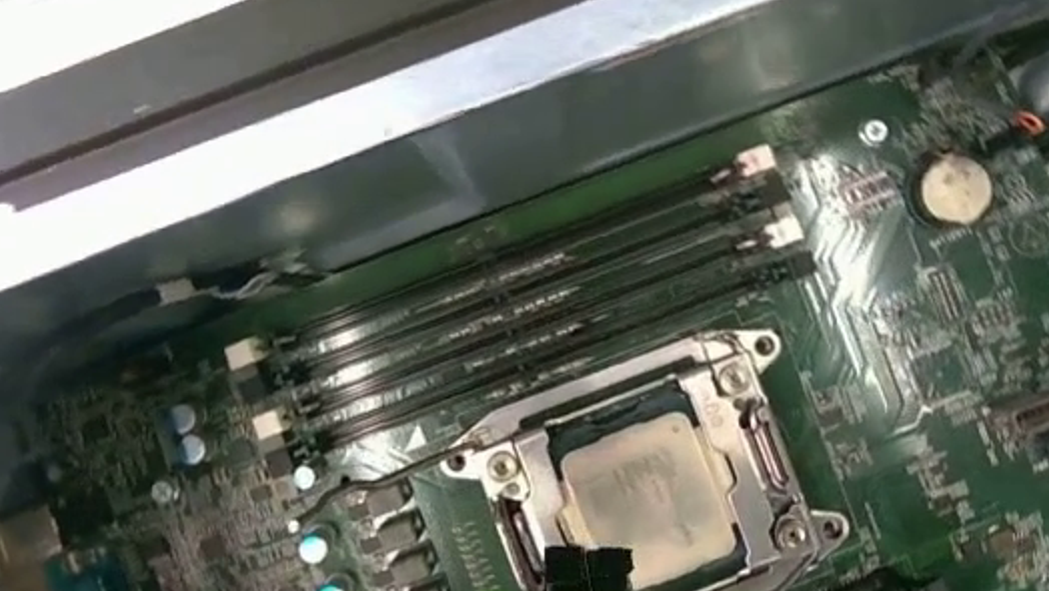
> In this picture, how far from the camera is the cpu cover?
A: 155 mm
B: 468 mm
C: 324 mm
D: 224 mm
D
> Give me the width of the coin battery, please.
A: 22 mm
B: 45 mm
A
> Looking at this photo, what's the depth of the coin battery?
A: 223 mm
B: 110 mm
A
